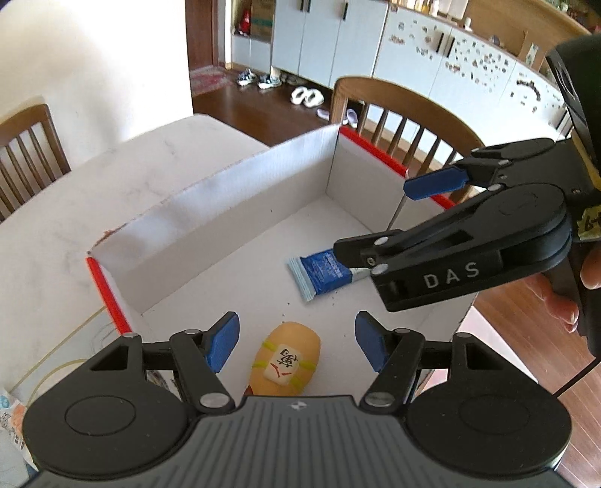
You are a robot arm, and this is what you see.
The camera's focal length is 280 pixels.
depth from camera for the spot at pixel (254, 295)
Options: 46.3 cm | 28.0 cm
-> 28.0 cm
Which is closer: the spot at pixel (287, 338), the spot at pixel (502, 78)?
Options: the spot at pixel (502, 78) | the spot at pixel (287, 338)
-> the spot at pixel (287, 338)
Are the camera and the spot at pixel (221, 167) separated by more than 70 cm?
Options: No | Yes
-> No
distance camera the spot at pixel (110, 452)
Options: 1.6 cm | 0.8 cm | 0.3 cm | 3.6 cm
-> 3.6 cm
Does the spot at pixel (355, 112) appear closer to the camera than the spot at pixel (207, 35) in this picture?
Options: Yes | No
-> Yes
